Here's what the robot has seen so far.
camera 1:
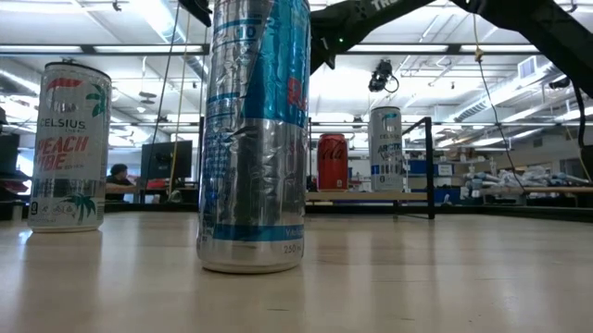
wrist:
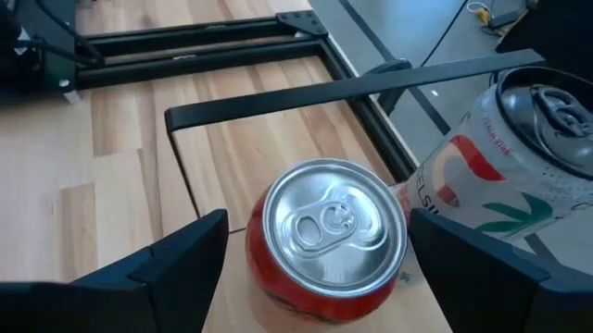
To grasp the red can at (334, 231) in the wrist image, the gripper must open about 5.8 centimetres.
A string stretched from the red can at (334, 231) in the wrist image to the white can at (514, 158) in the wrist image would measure 6.7 centimetres.
